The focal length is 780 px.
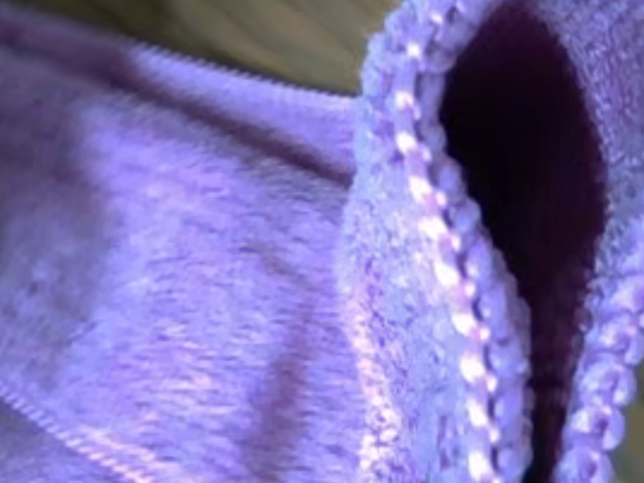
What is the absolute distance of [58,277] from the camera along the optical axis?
0.20 m

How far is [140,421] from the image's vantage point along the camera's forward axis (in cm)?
19.5

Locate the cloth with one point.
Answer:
(544, 215)

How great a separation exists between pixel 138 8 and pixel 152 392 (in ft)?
0.32

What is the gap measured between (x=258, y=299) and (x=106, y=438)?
0.154ft

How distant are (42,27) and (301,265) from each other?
9.2cm

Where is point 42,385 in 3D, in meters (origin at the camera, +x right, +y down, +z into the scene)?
(-0.063, 0.033, 0.201)

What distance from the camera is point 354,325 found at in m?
0.19

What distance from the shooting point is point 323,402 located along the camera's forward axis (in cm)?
18.8

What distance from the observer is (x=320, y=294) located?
191 mm

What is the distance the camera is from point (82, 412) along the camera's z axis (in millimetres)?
198

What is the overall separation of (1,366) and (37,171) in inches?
1.84

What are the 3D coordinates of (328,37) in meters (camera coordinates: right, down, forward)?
(0.002, -0.053, 0.204)

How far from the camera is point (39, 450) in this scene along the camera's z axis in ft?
0.66

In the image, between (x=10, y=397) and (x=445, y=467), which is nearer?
(x=445, y=467)

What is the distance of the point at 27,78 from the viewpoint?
21.0cm

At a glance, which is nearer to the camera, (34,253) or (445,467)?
(445,467)
